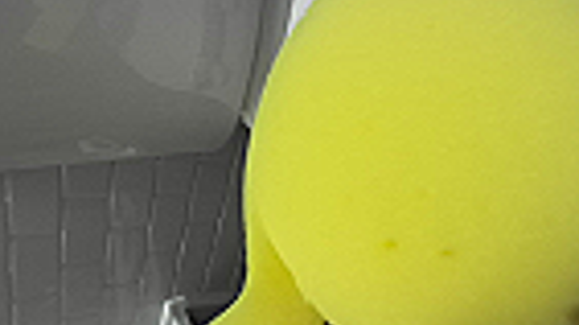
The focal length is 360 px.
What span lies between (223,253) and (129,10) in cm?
68.1

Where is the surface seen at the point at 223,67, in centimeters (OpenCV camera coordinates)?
(-9.0, -13.0, 49.9)

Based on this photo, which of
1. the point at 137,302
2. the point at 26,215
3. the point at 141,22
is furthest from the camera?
the point at 137,302

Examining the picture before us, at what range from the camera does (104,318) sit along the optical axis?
35.16 inches

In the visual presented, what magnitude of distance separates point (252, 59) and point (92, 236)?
1.748 feet

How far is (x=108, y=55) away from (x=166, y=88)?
7.7cm

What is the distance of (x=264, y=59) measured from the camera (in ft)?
1.611

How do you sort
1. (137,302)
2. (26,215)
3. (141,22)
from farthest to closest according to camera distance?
(137,302)
(26,215)
(141,22)

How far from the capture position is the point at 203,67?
488 mm

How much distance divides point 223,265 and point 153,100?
2.022 ft

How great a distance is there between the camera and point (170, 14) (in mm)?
438

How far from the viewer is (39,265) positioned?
2.401ft

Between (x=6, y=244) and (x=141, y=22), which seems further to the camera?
(x=6, y=244)

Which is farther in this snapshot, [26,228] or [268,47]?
[26,228]

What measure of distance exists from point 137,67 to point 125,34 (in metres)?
0.041

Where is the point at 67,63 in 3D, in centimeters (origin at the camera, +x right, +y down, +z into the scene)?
(-25.2, -11.2, 41.6)

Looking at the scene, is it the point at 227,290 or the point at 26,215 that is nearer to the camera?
the point at 26,215

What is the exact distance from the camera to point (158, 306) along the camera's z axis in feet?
3.129

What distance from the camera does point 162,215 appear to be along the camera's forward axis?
814 mm

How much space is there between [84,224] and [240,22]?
535mm

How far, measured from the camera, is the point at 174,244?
0.873 metres

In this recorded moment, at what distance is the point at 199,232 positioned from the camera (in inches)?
34.94

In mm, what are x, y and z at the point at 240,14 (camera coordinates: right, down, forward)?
(-64, -192, 472)
